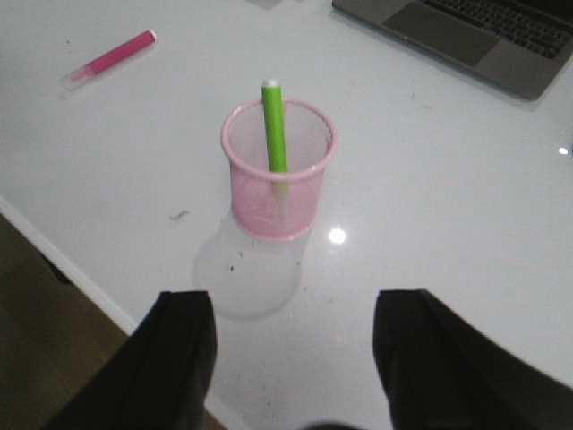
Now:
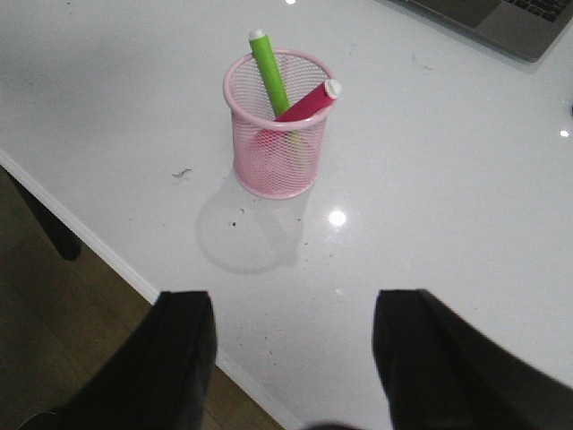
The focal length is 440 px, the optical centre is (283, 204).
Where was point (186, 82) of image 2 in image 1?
[187, 120]
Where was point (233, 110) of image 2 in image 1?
[231, 161]
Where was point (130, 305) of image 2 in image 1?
hidden
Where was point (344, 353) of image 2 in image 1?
[342, 407]
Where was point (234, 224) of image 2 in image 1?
[232, 268]
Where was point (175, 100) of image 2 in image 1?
[175, 139]
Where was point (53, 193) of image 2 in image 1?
[50, 234]
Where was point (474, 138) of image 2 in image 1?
[473, 179]
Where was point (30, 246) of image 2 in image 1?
[29, 269]
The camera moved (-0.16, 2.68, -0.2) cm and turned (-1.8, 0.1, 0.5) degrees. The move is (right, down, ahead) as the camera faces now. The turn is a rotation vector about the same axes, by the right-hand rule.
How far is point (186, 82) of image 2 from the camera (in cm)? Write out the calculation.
In image 1: (187, 120)
Lens distortion: small
With the camera's turn undone = (187, 120) rotated by (1.8, -0.1, -0.5) degrees = (185, 106)
Disparity in y = 106 - 82 = 24 px
Pixels from centre = 106 - 204 = -98 px
Depth = (focal length * move down - pixels from centre * move ahead) / disparity = (440 * 2.68 - (-98) * (-0.2)) / 24 = (1179.2 - 19.6) / 24 = 1159.6 / 24 = 48.3 cm
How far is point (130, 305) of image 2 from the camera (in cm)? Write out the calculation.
In image 1: hidden, so can't triangulate
Depth ≈ 109.4 cm
